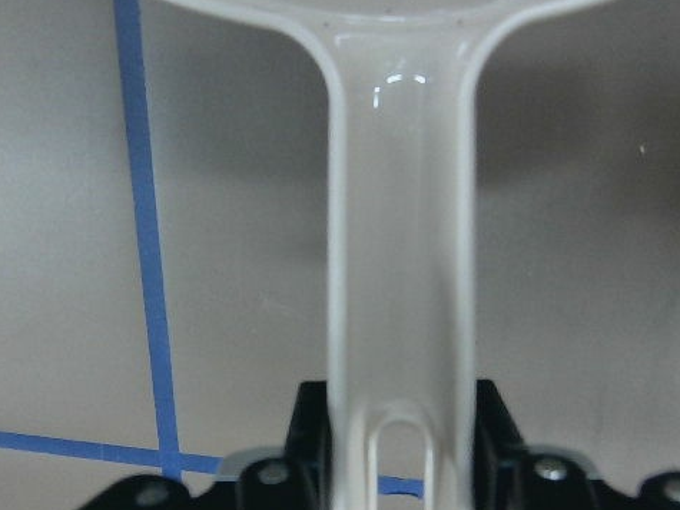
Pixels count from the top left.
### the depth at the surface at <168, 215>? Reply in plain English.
It's 11.0 in away.

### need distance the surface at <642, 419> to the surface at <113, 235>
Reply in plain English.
Roughly 9.1 in.

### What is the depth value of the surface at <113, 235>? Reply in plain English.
That's 11.2 in.

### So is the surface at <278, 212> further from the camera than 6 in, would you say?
yep

